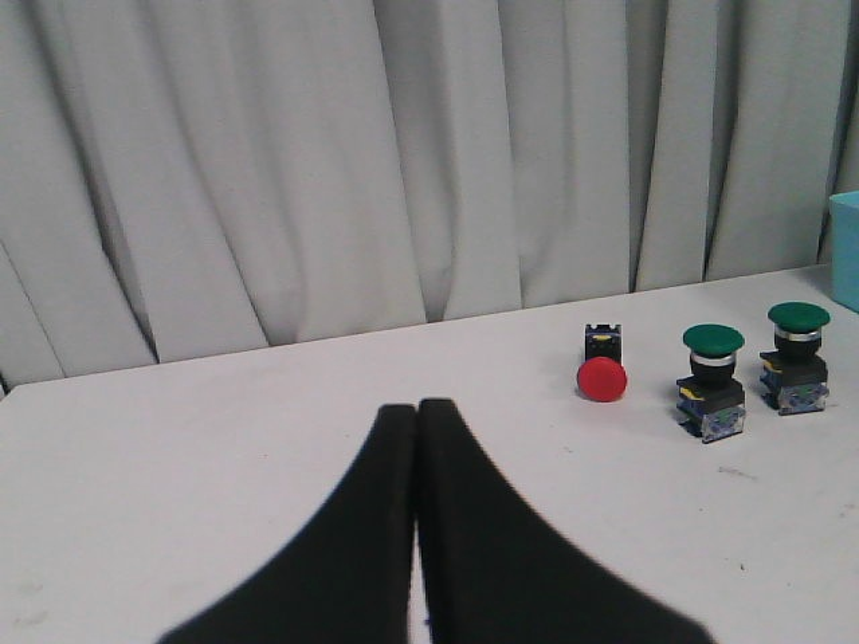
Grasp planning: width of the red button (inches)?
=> 1.4
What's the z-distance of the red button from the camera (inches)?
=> 20.3
